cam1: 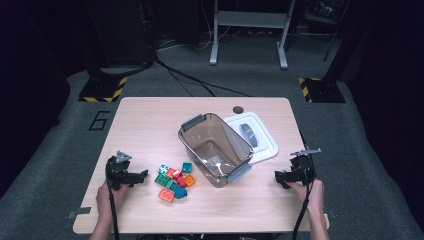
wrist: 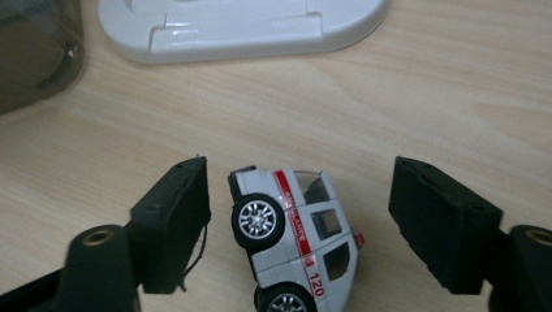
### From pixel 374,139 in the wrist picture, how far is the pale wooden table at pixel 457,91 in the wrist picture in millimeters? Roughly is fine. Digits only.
47

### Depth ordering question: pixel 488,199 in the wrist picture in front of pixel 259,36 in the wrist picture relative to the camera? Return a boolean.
true

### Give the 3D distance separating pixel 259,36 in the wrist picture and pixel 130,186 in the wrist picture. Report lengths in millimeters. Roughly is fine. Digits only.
103

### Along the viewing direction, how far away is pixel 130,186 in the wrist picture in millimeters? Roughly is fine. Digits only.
146

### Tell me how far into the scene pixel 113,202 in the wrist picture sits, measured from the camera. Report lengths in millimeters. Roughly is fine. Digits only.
145

